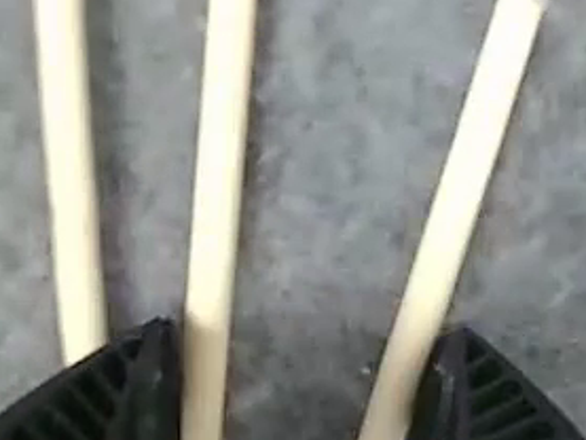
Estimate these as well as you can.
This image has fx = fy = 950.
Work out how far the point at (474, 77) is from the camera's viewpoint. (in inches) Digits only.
4.6
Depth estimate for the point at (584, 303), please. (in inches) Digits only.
4.8
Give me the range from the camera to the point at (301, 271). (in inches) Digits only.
4.7
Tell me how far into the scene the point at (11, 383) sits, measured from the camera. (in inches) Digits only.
4.8
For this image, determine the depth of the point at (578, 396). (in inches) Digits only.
4.8
